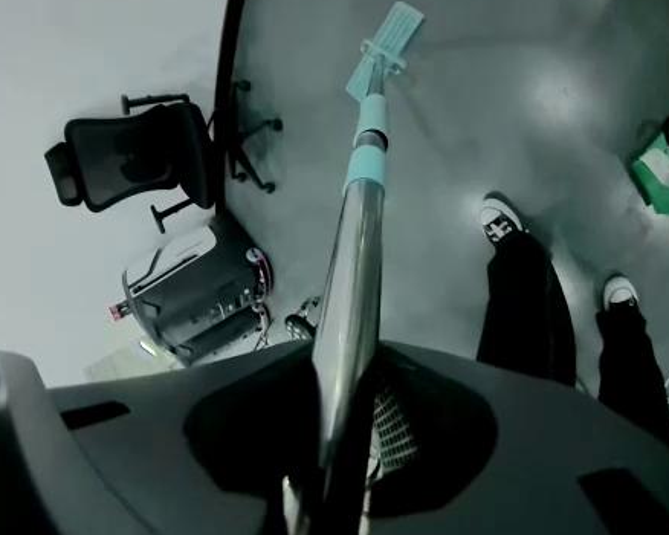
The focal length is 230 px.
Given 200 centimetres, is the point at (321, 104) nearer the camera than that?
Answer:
Yes
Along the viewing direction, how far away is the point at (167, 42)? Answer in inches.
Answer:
That's 27.2 inches.
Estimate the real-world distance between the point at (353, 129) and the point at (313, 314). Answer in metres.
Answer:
They're about 1.232 metres apart.
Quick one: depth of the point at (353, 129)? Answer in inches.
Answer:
About 29.9 inches from the camera.
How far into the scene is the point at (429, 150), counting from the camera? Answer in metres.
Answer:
Close to 0.621 metres.
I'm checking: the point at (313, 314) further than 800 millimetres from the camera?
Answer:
Yes
